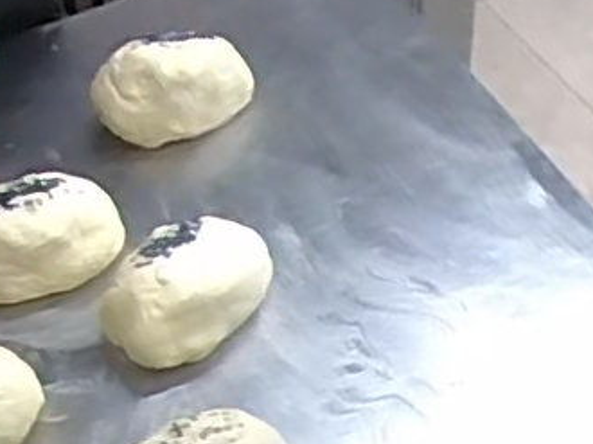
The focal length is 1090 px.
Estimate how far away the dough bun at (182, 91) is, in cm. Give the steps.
Opposite edges: (90, 91), (254, 91)
True size ≈ 9.4 cm
Apparent size = 254 − 90 = 164 px
Distance from the camera = focal length × true size / apparent size = 1090 × 9.4 / 164 = 62.5 cm
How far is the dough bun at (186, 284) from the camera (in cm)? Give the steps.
Opposite edges: (127, 358), (254, 230)
True size ≈ 8.9 cm
Apparent size = √((254 − 127)² + (358 − 230)²) = 180 px
Distance from the camera = focal length × true size / apparent size = 1090 × 8.9 / 180 = 53.9 cm
